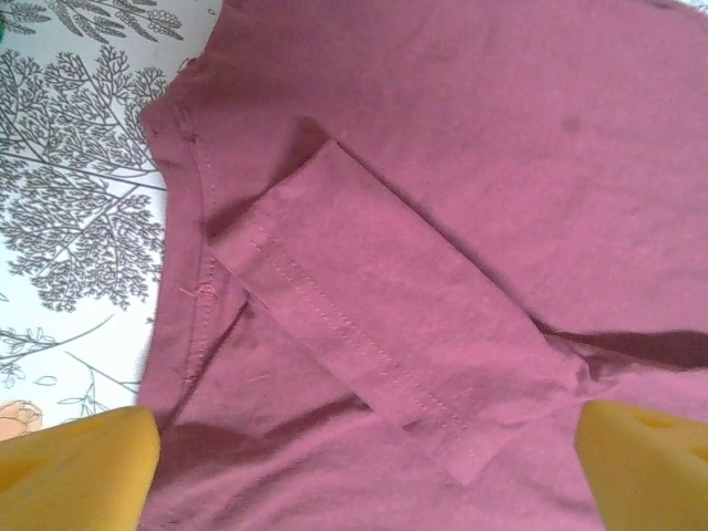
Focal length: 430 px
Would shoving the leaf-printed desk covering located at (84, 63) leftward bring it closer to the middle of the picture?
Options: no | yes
no
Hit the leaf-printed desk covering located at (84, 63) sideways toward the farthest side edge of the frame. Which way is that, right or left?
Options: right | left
right
